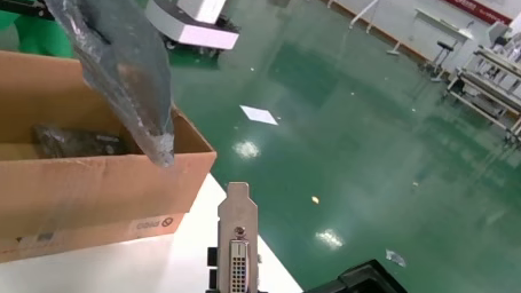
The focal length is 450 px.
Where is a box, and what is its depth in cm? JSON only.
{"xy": [21, 205], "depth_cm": 50.0}
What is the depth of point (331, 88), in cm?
417.5
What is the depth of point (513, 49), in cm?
537.3
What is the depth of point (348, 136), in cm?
339.2
